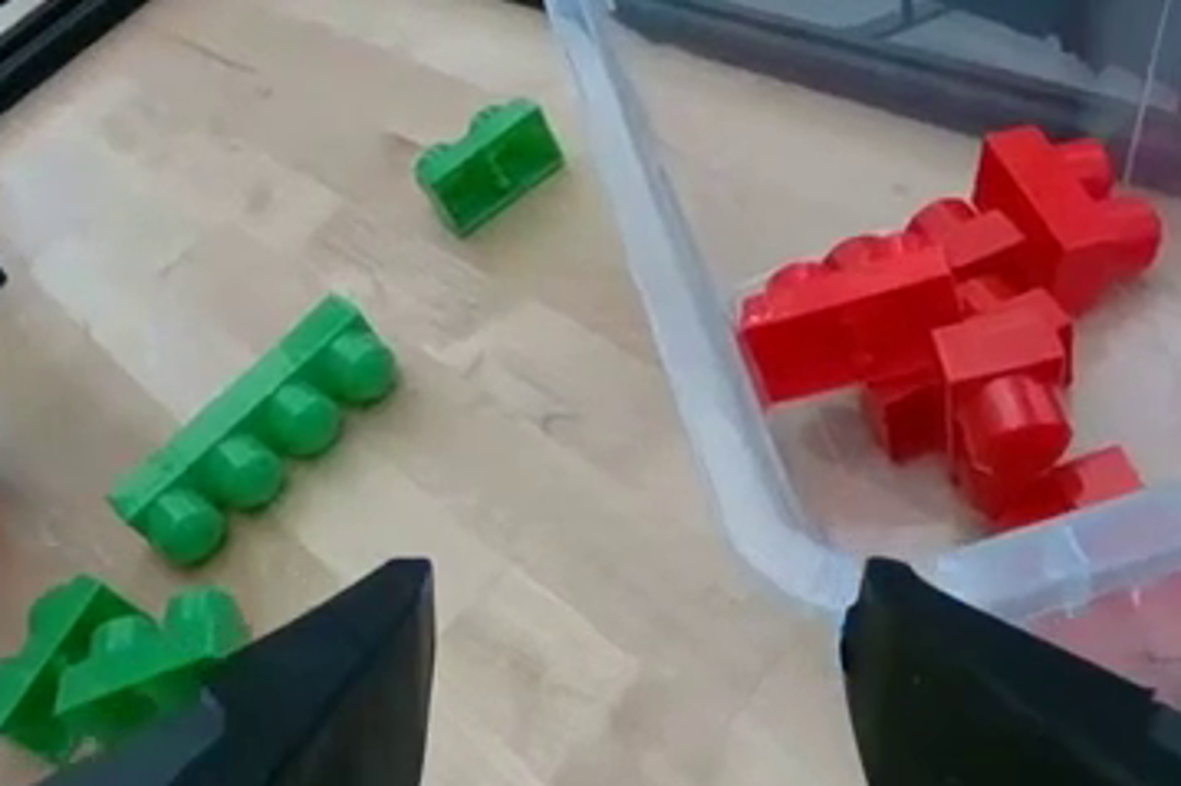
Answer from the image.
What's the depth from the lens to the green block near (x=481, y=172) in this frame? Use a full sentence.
The photo places the green block near (x=481, y=172) at a depth of 19.4 in.
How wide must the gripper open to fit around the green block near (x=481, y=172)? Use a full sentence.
A grasp on the green block near (x=481, y=172) requires a jaw opening of about 1.5 in.
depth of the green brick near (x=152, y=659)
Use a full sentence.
The depth at the green brick near (x=152, y=659) is 14.4 in.
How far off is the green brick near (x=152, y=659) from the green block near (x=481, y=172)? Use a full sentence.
Measured in 3D, the distance from the green block near (x=481, y=172) to the green brick near (x=152, y=659) is 10.1 in.
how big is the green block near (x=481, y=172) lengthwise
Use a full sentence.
In real life, the green block near (x=481, y=172) is about 2.5 in long.
